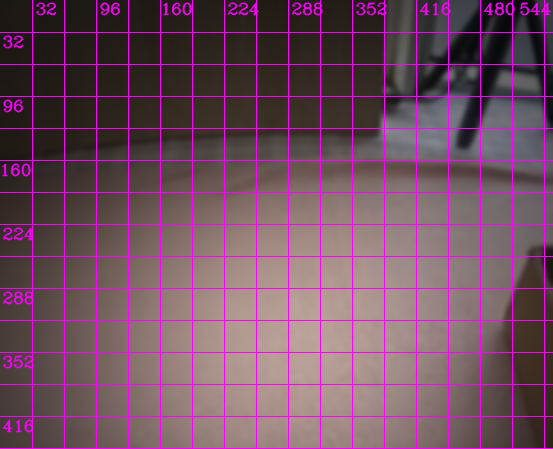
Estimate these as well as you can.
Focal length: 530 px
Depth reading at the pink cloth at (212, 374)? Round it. 11 inches
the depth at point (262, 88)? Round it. 18 inches
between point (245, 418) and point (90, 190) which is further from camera point (90, 190)
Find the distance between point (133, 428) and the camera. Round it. 10 inches
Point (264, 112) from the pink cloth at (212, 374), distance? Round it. 11 inches
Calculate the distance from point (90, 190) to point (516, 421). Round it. 14 inches
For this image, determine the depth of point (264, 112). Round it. 19 inches
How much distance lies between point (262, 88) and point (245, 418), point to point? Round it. 12 inches
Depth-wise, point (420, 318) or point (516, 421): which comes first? point (516, 421)
